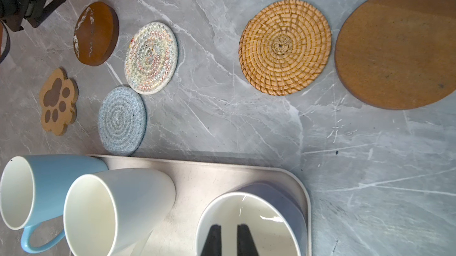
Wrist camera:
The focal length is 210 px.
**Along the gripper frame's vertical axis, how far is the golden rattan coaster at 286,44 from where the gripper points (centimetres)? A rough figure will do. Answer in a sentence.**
In the gripper frame, the vertical correction needed to align with the golden rattan coaster at 286,44 is 5 centimetres up.

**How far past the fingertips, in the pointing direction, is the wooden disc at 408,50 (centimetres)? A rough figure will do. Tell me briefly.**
Something like 14 centimetres.

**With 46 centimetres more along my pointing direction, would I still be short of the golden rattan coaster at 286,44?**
no

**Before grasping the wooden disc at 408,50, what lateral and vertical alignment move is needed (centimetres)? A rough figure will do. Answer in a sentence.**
Adjust 17 centimetres right and 5 centimetres up.

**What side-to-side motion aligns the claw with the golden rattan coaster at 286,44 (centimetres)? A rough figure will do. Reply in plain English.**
7 centimetres right to line up with the golden rattan coaster at 286,44.

